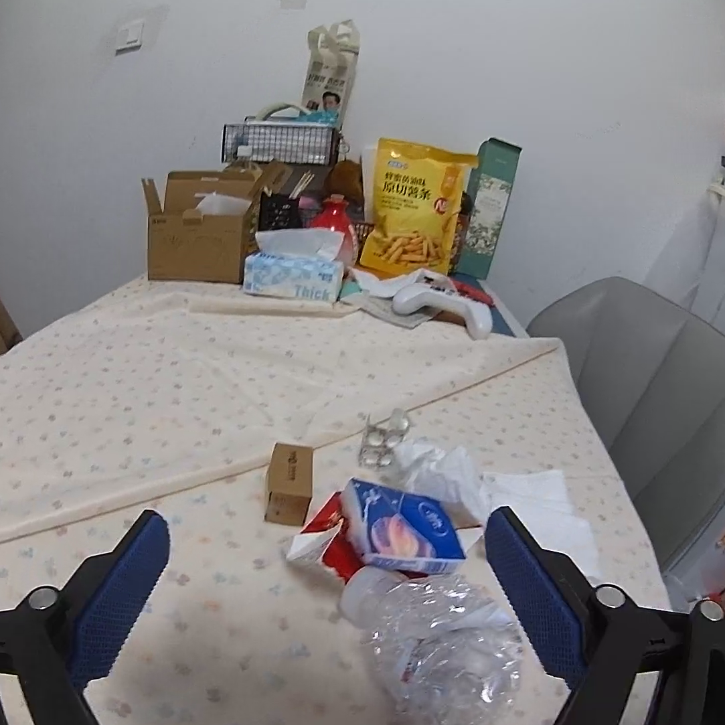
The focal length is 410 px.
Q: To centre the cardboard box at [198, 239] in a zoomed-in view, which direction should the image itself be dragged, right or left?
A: right
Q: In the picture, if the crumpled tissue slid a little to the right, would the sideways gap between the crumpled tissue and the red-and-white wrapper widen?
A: yes
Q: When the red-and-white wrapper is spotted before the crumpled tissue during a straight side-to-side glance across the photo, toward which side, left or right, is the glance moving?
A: right
